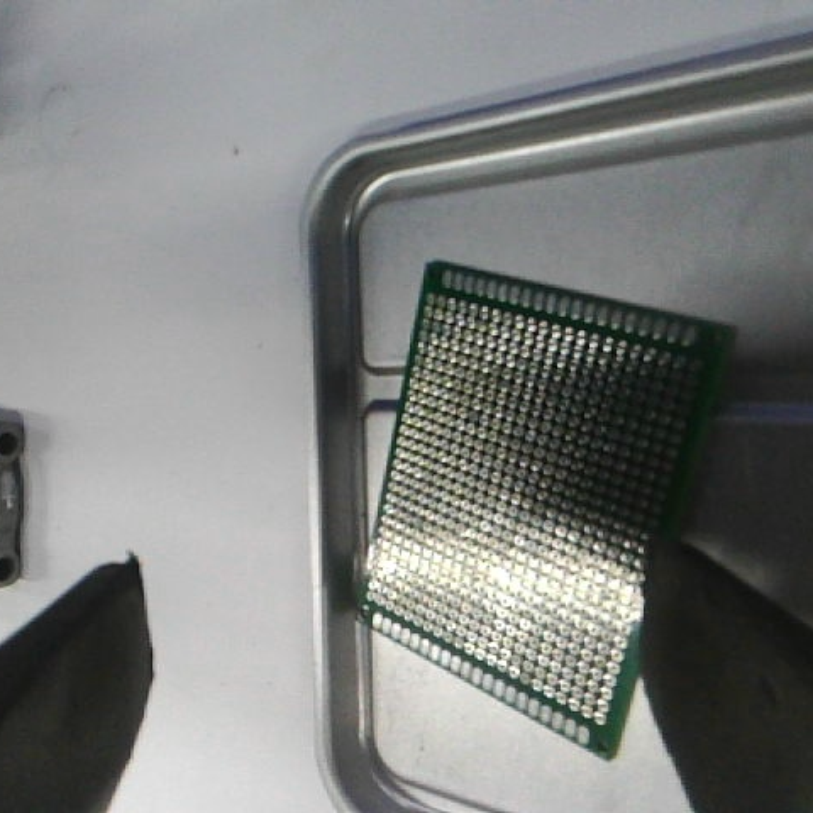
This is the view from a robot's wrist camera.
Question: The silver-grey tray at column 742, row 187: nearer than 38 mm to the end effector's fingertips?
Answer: No

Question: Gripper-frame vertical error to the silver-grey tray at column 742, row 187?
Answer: Up 54 mm

